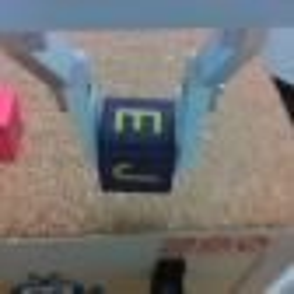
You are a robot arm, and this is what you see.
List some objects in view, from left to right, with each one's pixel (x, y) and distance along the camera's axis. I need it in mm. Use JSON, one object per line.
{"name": "pink block", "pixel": [8, 99], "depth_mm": 248}
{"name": "black plastic part", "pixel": [169, 271], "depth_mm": 273}

